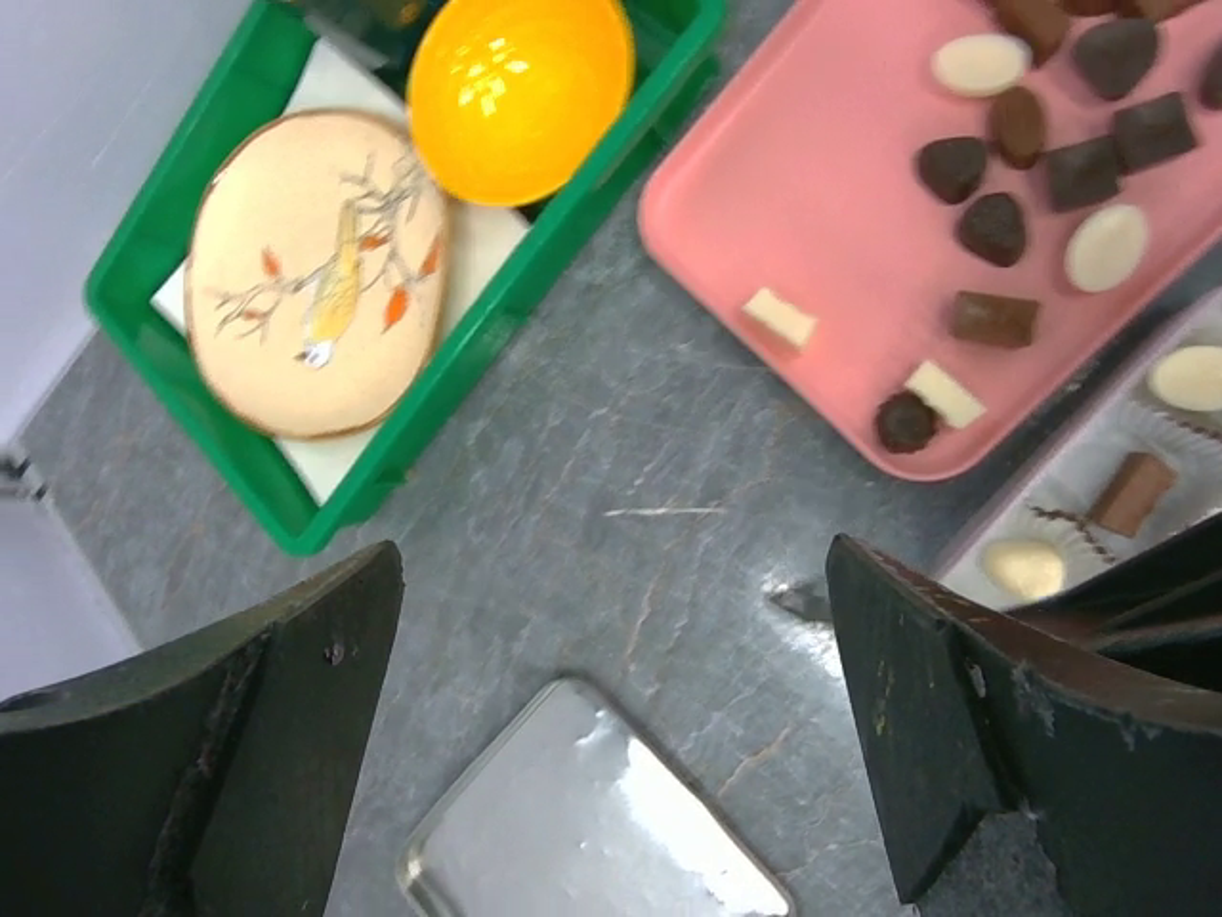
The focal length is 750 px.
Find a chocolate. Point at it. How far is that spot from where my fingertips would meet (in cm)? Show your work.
Where the fingertips would meet: at (613, 555), depth ≈ 14.9 cm
Chocolate: at (993, 226), depth ≈ 33.9 cm
Forward = object depth − fingertip depth = 33.9 − 14.9 = 19.0 cm
Right of the fingertips ≈ 17.1 cm
Down from the fingertips ≈ -12.6 cm
Straight-line distance = √(forward² + right² + down²) = √(19.0² + 17.1² + (-12.6)²) = 28.5 cm
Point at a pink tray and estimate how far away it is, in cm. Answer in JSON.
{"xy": [802, 191], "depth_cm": 38.2}
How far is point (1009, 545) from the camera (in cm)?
33.7
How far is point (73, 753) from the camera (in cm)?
6.0
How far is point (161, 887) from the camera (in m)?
0.073
